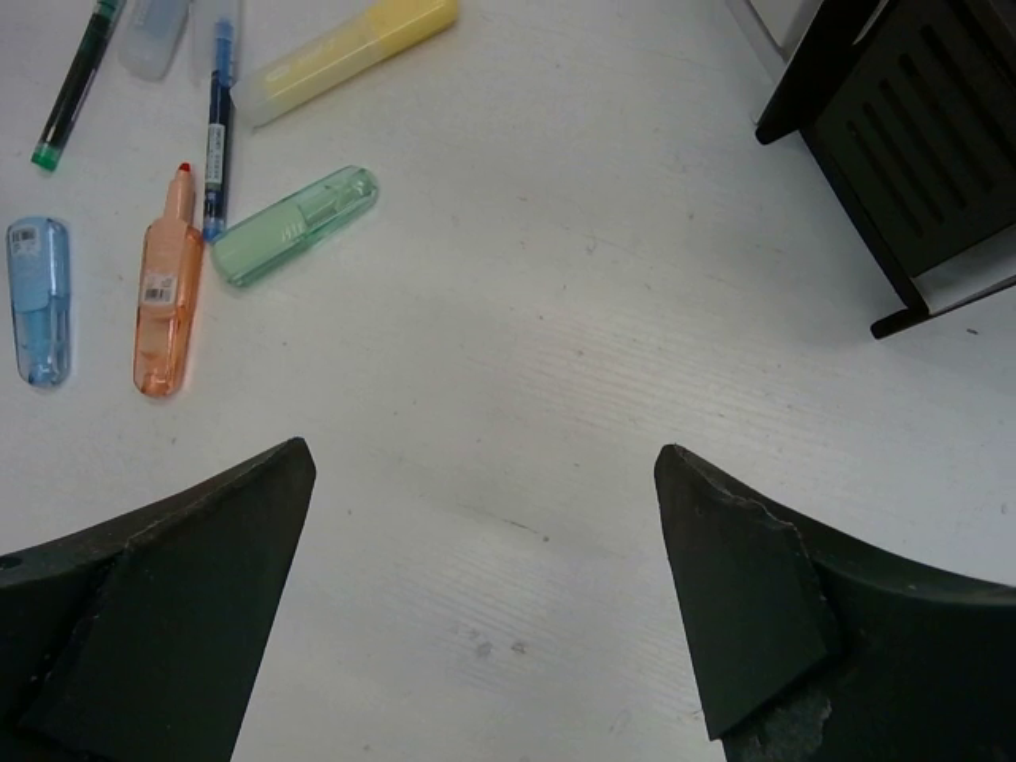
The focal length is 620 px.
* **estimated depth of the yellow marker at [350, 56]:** 296 millimeters
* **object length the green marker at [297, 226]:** 86 millimeters
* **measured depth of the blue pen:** 305 millimeters
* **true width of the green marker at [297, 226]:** 25 millimeters
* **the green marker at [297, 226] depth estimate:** 291 millimeters
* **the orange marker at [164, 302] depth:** 293 millimeters
